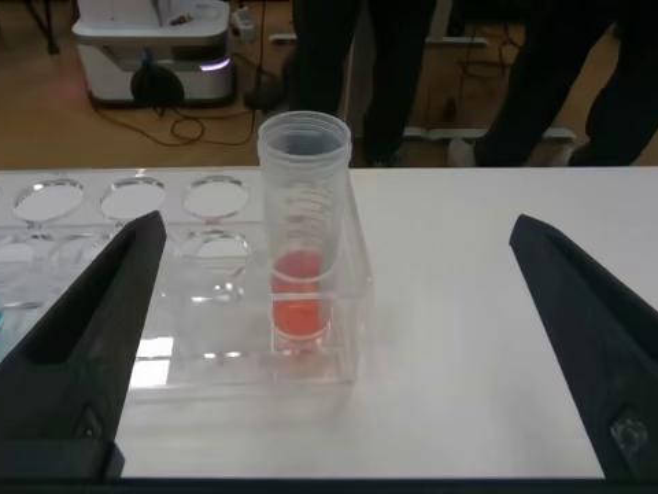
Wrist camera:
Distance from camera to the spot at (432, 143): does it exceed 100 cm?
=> yes
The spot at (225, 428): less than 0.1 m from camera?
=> no
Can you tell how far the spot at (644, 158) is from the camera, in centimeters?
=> The camera is 175.5 cm from the spot at (644, 158).
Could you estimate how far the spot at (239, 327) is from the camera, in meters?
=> It's about 0.226 m away.
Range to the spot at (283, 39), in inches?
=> The camera is 93.1 in from the spot at (283, 39).
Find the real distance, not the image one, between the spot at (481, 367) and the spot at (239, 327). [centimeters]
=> About 12.3 cm, straight-line.
